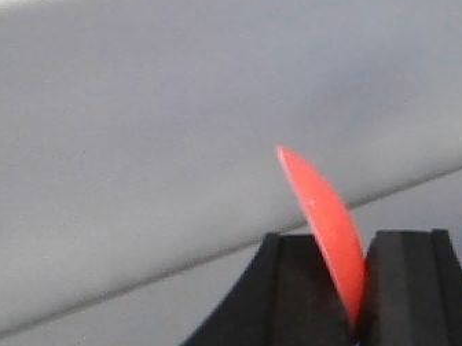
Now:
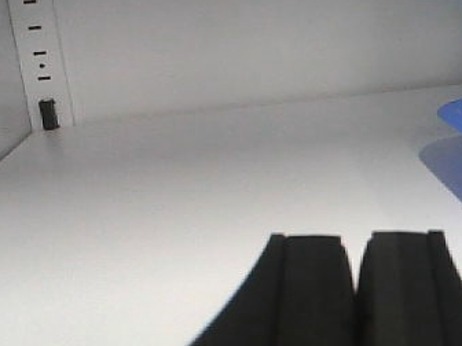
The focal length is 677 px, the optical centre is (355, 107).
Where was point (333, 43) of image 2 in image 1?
[112, 227]
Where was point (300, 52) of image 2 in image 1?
[71, 249]
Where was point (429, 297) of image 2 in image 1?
on the gripper
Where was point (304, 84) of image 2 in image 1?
[84, 281]
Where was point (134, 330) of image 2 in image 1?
out of view
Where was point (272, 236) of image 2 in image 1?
on the gripper
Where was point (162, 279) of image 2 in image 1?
out of view
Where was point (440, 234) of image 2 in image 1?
on the gripper
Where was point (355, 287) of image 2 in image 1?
on the gripper
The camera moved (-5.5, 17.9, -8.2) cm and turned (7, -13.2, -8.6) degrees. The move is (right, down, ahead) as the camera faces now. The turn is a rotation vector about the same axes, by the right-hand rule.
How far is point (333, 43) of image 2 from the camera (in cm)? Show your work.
Match in image 1: (112, 227)
Lens distortion: small
With the camera's turn undone = (112, 227) rotated by (-7, 13.2, 8.6) degrees = (253, 280)
Disparity in y = 280 - 43 = 237 px
Pixels from centre = 280 - 107 = 173 px
Depth = (focal length * move down - pixels from centre * move ahead) / disparity = (677 * 17.9 - 173 * (-8.2)) / 237 = (12118.3 - (-1418.6)) / 237 = 13536.9 / 237 = 57.1 cm
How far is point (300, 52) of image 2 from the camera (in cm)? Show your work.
Match in image 1: (71, 249)
Lens distortion: small
With the camera's turn undone = (71, 249) rotated by (-7, 13.2, 8.6) degrees = (212, 293)
Disparity in y = 293 - 52 = 241 px
Pixels from centre = 293 - 107 = 186 px
Depth = (focal length * move down - pixels from centre * move ahead) / disparity = (677 * 17.9 - 186 * (-8.2)) / 241 = (12118.3 - (-1525.2)) / 241 = 13643.5 / 241 = 56.6 cm
